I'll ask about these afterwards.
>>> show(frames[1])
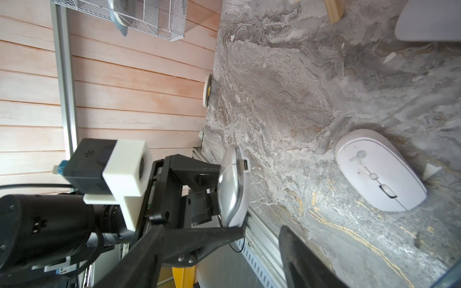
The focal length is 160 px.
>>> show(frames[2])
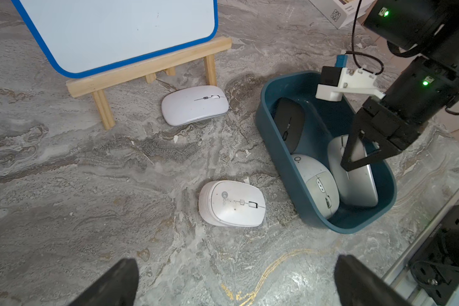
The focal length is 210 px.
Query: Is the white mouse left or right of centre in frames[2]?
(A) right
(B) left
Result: (A) right
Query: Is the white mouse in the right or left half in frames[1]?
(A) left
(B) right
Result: (B) right
